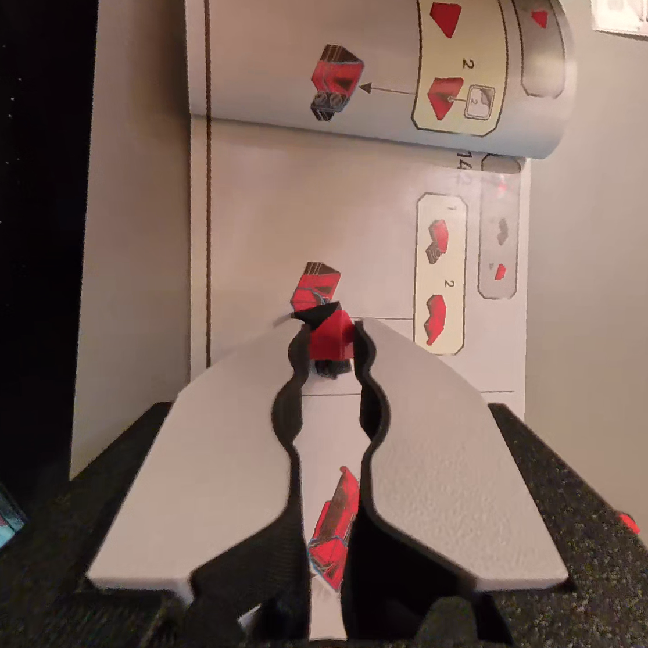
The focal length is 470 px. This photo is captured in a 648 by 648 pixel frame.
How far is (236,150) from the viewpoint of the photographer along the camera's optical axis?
15.9 centimetres

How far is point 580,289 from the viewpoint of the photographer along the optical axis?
190 mm

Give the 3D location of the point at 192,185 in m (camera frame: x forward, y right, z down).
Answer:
(0.155, -0.042, -0.044)

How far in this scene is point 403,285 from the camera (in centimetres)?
17.1

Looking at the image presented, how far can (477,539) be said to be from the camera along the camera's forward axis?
0.07 metres

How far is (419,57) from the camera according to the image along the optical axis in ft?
0.49

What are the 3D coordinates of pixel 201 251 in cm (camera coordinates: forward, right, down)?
(15.5, -3.9, -2.3)

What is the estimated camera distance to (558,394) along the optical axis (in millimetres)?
185

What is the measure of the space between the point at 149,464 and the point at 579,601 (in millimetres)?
68

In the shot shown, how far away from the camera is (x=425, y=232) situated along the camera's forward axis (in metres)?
0.17

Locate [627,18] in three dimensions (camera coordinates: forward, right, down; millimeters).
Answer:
(200, 127, -126)

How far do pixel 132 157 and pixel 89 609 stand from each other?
132 mm

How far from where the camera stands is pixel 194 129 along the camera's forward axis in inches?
6.12

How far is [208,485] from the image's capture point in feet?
0.25
